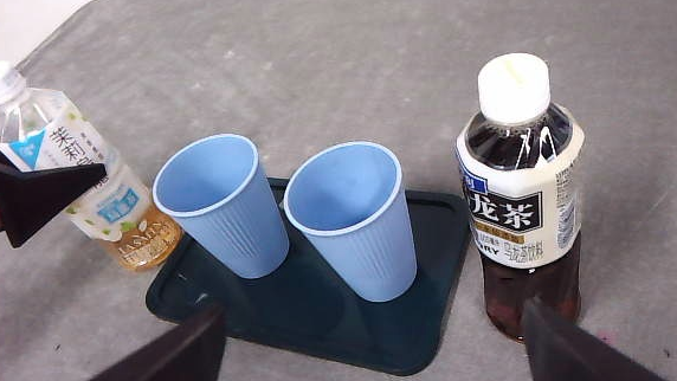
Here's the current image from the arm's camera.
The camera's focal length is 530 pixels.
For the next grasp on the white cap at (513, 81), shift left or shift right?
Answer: The lateral correction needed for the white cap at (513, 81) is to the right.
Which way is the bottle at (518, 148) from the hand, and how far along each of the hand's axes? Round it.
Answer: The hand-frame displacement from the fingertips to the bottle at (518, 148) is 0.07 m to the right, 0.00 m up and 0.13 m forward.
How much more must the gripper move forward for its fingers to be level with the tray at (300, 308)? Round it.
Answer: Along the tool axis, the tray sits beyond the tool tip by 0.26 m.
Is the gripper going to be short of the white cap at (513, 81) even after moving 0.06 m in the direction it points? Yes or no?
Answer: yes
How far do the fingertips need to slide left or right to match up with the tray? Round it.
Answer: To line the gripper up with the tray, it needs to move 0.06 m to the left.
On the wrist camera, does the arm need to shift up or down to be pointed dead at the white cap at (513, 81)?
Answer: For the fingers to point right at the white cap at (513, 81), the wrist-cam view says move up.
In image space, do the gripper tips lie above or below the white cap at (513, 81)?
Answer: The gripper tips appear below the white cap at (513, 81) in the photo.
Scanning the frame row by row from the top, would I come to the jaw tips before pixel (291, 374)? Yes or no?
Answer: Yes.
